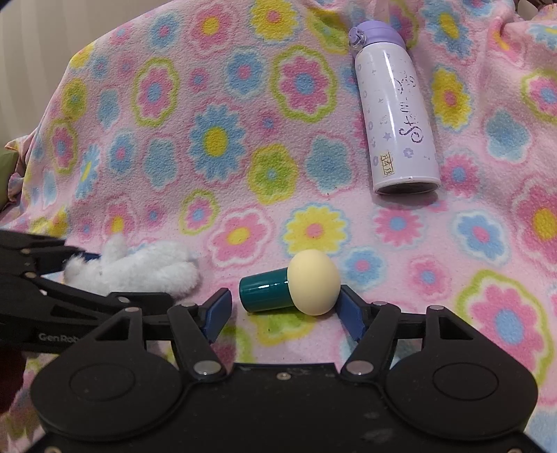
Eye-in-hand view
Using depth, how far is the teal stem at pixel <266, 291> from the blanket at pixel <209, 139> in inches?

7.2 in

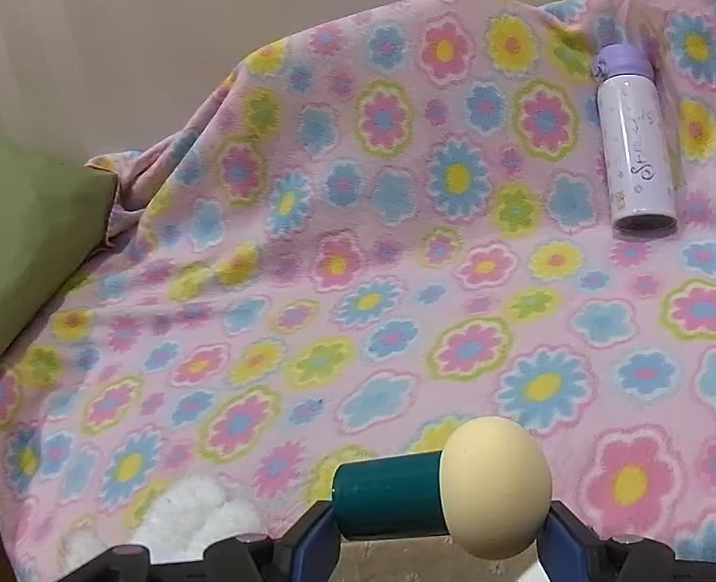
Using depth, how far is the surface at <424, 492> from the surface at <440, 52> in inches?

20.8 in

